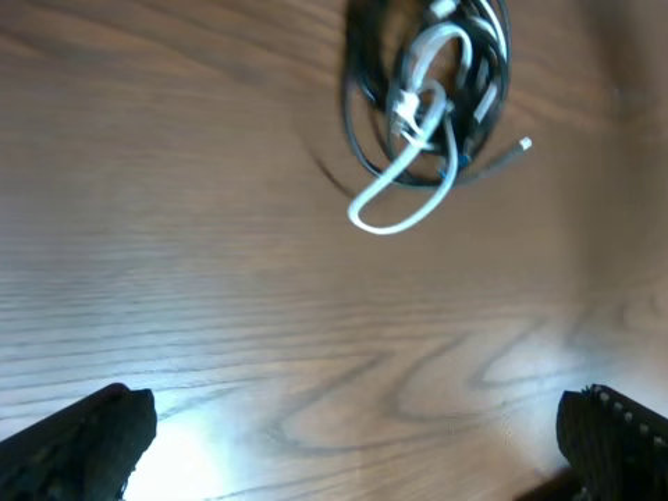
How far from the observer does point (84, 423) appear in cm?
8.0

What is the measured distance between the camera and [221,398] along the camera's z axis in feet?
0.917

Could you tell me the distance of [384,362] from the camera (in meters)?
0.340

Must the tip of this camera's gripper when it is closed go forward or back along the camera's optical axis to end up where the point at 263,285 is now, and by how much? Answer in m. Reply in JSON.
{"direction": "forward", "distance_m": 0.187}

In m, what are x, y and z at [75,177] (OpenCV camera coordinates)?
(-0.125, -0.036, 0.226)

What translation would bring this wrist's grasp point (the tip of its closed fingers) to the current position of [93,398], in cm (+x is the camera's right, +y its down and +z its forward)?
(-4.9, -0.6, -1.0)

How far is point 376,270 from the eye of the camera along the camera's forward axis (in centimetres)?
32.4

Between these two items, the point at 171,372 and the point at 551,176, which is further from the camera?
the point at 551,176

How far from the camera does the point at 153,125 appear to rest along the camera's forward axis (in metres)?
0.239

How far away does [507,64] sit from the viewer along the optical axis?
316 mm

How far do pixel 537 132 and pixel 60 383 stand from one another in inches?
15.52

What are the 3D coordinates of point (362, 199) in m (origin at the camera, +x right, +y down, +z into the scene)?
(0.020, -0.035, 0.309)

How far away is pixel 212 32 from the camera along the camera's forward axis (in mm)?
247

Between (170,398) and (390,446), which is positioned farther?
(390,446)

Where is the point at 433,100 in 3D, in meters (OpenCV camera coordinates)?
(0.066, -0.099, 0.297)

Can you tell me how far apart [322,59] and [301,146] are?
5.6 cm

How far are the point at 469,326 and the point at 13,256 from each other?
31.8 cm

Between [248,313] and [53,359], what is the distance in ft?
0.333

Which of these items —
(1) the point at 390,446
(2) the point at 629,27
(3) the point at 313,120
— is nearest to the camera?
(3) the point at 313,120

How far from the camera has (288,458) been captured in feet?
1.018

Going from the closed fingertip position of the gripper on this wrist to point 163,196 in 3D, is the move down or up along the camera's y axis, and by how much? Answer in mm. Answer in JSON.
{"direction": "up", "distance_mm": 62}

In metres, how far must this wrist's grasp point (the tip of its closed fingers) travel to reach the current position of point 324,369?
0.224

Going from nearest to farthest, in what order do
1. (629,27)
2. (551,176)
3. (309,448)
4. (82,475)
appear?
(82,475)
(309,448)
(551,176)
(629,27)

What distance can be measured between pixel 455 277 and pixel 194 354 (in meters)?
0.209

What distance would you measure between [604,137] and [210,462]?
0.459 metres

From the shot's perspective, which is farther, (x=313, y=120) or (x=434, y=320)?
(x=434, y=320)

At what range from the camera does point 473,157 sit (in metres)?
0.344
